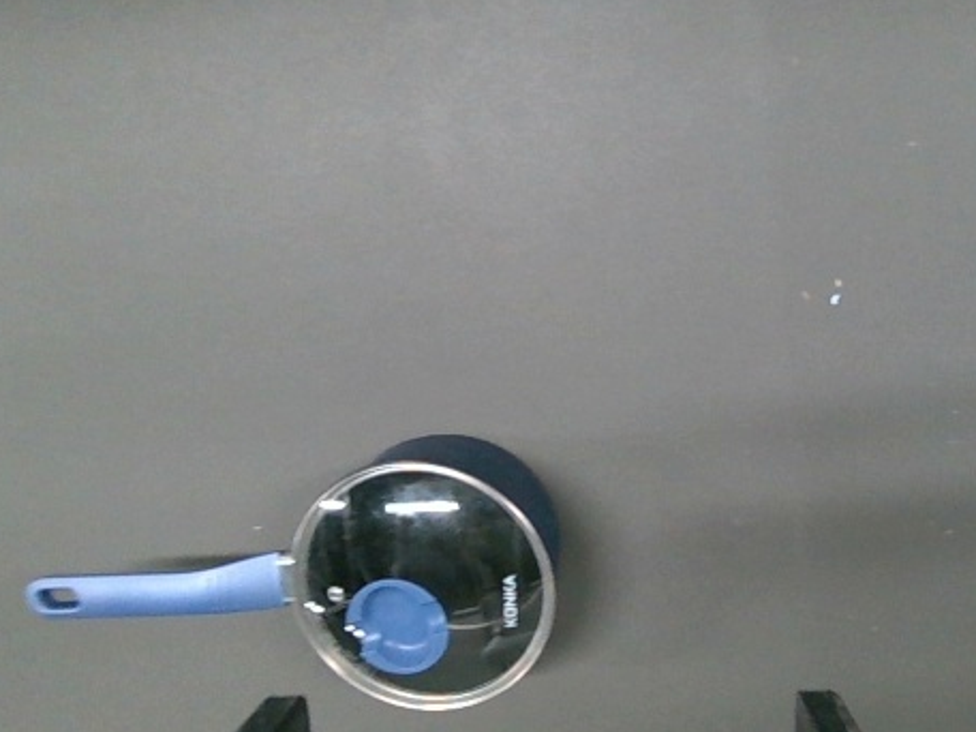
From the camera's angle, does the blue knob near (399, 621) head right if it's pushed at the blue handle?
no
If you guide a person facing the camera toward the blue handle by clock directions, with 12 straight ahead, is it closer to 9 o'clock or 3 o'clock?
3 o'clock
